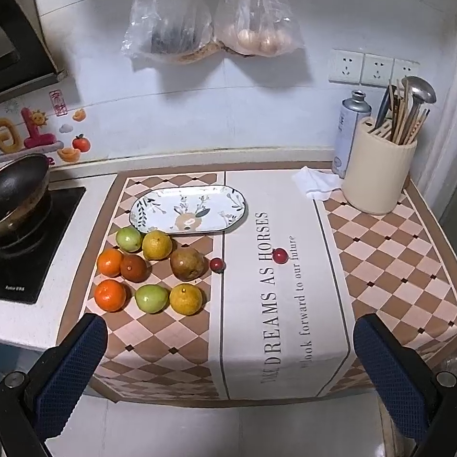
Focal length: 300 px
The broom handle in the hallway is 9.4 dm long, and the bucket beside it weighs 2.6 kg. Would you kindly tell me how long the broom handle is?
9.4 dm

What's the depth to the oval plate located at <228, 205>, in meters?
0.722 m, roughly.

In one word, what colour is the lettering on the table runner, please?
Grey

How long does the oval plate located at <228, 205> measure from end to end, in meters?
Roughly 0.285 m at its longest.

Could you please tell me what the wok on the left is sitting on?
The black stove

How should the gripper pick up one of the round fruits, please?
Gently, around its sides, without squeezing

